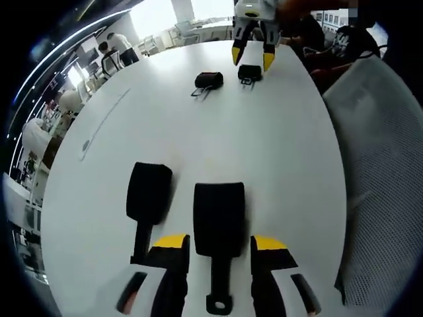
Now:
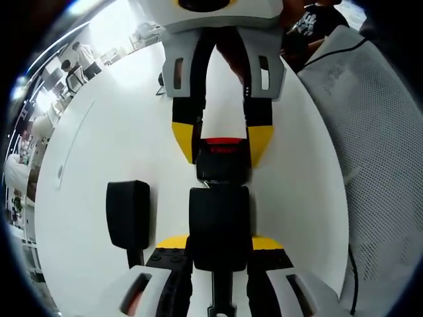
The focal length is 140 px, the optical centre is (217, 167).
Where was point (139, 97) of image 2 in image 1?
[174, 93]
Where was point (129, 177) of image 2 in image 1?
[156, 161]
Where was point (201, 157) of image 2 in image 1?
moved
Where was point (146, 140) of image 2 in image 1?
[176, 133]
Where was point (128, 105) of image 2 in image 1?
[163, 99]
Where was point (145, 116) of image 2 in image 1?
[177, 112]
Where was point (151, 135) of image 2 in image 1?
[181, 129]
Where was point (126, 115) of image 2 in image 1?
[160, 108]
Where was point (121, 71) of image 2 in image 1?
[159, 65]
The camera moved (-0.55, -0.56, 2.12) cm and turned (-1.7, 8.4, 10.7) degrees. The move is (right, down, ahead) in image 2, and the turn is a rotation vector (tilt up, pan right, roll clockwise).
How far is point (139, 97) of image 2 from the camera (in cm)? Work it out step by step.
Match in image 1: (174, 93)
Lens distortion: too large to triangulate
Estimated depth ≈ 20.4 cm
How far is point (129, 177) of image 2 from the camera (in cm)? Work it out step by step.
Match in image 1: (156, 161)
Lens distortion: too large to triangulate
Estimated depth ≈ 14.8 cm
